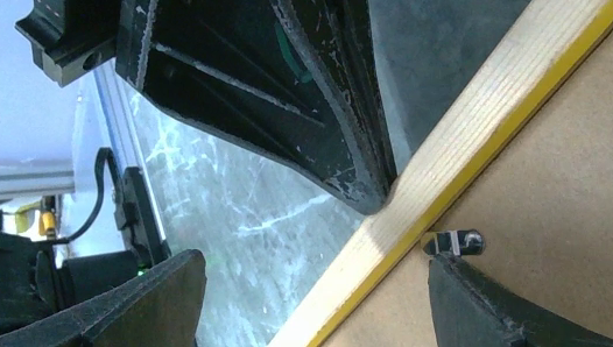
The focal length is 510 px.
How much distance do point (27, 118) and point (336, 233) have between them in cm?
55.1

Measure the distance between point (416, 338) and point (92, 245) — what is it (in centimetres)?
47.9

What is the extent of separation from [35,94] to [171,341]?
57.3 cm

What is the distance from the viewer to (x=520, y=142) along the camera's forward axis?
128 mm

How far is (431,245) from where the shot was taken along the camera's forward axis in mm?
153

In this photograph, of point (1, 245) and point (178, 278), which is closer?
point (178, 278)

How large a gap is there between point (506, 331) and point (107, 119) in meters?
0.501

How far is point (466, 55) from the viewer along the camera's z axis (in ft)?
0.497

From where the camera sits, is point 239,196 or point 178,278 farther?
point 239,196

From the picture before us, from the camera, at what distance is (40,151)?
2.265ft

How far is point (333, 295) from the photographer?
0.612 feet

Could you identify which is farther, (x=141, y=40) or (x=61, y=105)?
(x=61, y=105)

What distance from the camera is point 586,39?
10.7cm

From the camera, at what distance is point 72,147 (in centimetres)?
69.5

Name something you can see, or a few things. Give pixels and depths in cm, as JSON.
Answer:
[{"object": "small clip", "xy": [456, 241], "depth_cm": 14.4}]

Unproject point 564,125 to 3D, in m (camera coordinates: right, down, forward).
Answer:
(0.062, -0.012, 0.118)

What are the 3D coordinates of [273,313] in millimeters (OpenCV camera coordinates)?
(-17, 74, 266)

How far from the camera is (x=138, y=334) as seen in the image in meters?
0.100
